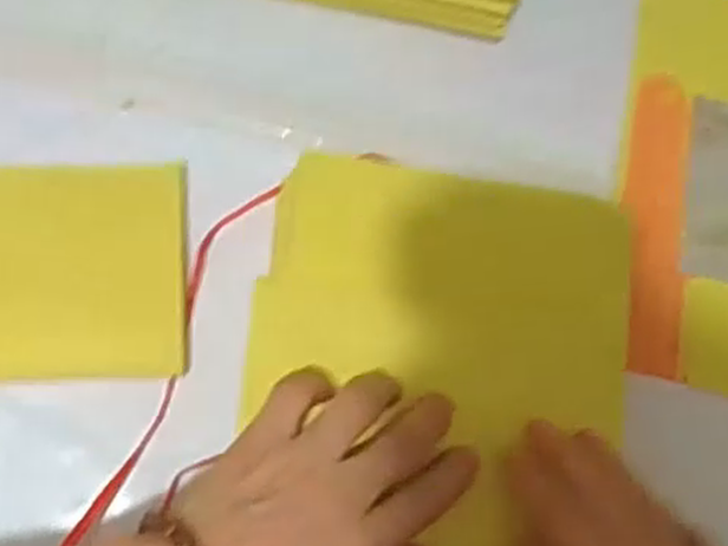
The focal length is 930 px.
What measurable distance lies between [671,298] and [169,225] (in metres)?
0.266

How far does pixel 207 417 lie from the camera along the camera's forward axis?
0.464 m

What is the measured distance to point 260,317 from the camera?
0.410 m

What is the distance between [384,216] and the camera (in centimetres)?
42.1

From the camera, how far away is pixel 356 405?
1.261ft

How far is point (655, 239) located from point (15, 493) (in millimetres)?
356

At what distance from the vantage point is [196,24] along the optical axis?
0.505 m

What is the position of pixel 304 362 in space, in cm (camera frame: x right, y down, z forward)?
(-2.7, 3.9, 41.1)

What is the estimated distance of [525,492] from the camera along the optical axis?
386mm

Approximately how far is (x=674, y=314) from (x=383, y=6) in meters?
0.226

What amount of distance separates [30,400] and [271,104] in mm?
207

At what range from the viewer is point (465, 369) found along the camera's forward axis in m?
0.414

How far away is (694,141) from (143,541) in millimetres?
367

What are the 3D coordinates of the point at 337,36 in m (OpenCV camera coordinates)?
(-0.016, -0.137, 0.536)

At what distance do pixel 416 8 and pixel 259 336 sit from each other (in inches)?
8.53

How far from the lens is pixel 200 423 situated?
1.518 ft

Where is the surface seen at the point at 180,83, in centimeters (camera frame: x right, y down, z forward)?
(-10.2, -10.5, 50.7)

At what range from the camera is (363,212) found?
0.423 metres
